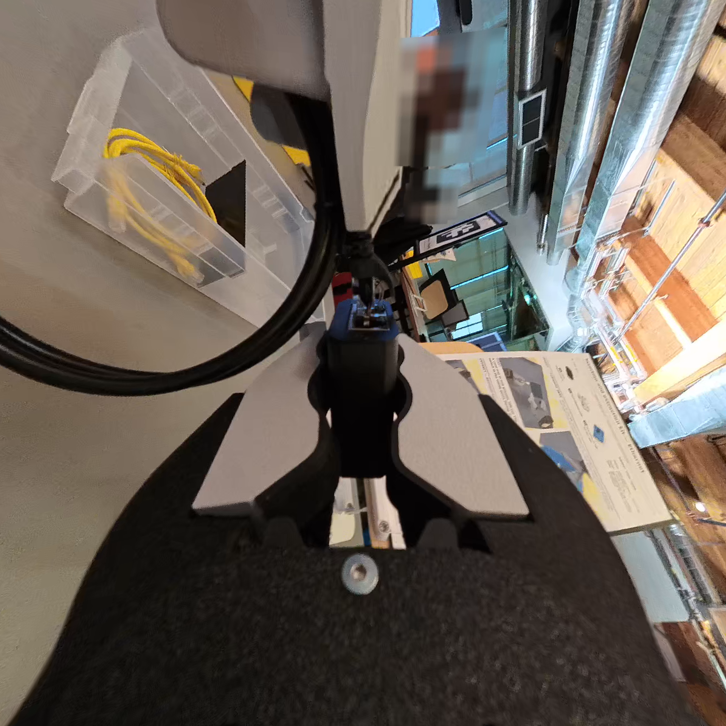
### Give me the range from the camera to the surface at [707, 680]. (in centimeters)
436.7

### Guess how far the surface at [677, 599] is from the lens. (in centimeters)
405.9

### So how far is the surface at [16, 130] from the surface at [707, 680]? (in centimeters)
817.1

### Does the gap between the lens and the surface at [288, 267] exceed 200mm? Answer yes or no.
Yes

